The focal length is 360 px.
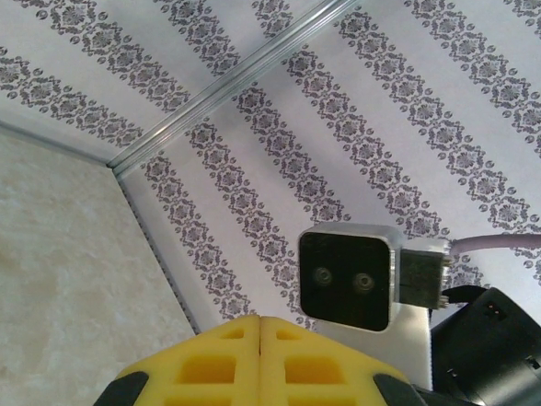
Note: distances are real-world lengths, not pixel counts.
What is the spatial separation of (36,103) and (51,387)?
44.3 cm

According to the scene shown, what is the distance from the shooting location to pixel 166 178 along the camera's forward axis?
82.8cm

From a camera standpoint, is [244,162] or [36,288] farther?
[244,162]

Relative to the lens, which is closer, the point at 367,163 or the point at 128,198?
the point at 367,163

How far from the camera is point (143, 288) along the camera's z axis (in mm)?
631

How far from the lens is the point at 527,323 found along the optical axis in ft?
0.634

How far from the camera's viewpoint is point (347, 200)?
733mm

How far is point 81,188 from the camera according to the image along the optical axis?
2.102 feet

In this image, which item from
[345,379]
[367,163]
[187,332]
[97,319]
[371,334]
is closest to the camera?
[345,379]

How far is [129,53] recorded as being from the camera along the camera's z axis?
1.983ft

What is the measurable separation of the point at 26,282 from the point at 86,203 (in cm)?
23.0

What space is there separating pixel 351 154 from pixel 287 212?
0.579 ft

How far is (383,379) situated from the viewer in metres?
0.063

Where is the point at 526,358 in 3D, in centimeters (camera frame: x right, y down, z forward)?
(13.1, 8.0, 18.9)

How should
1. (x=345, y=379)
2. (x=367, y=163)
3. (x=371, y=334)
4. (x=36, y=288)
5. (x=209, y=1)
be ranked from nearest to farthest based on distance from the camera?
(x=345, y=379) → (x=371, y=334) → (x=36, y=288) → (x=209, y=1) → (x=367, y=163)

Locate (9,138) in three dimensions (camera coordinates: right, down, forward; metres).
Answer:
(-0.405, -0.100, 0.541)

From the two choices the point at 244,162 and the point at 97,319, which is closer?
the point at 97,319

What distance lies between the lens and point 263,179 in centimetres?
77.7

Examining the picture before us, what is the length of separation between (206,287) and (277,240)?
0.604ft

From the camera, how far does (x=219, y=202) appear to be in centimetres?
79.3

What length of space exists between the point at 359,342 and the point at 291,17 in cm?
73.9

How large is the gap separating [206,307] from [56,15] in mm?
579

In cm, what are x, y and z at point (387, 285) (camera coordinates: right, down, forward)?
(4.8, 3.4, 15.0)
